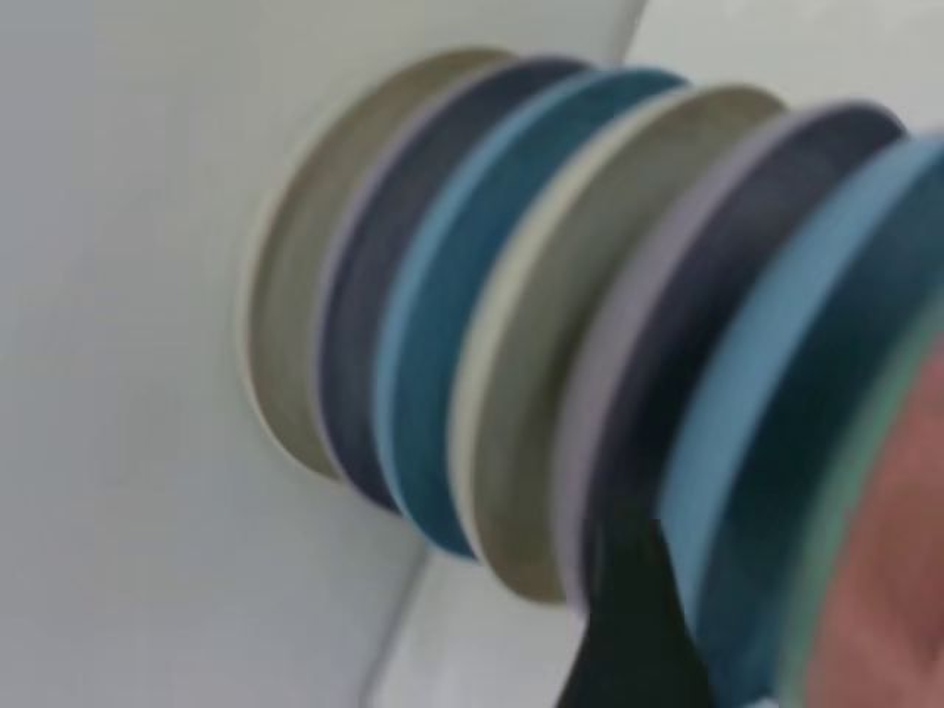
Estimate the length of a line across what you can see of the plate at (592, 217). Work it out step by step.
Actual size ≈ 15.4 cm
Edge pixels: (476, 547), (680, 91)
Apparent size = √((680 - 476)² + (547 - 91)²) = 500 px
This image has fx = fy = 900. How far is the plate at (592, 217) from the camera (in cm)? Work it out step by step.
Depth = focal length × actual size / apparent size = 900 × 15.4 / 500 = 27.7 cm
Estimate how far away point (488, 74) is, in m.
0.314
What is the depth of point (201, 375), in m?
0.332
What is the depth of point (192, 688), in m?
0.386
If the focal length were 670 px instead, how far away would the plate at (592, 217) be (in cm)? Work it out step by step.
Depth = focal length × actual size / apparent size = 670 × 15.4 / 500 = 20.6 cm
